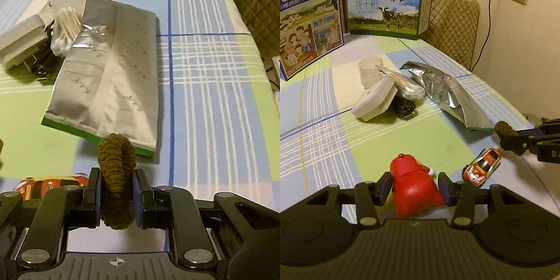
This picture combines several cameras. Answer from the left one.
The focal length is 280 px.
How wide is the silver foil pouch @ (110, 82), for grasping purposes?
roughly 7.8 cm
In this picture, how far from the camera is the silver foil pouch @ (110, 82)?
roughly 20.5 cm
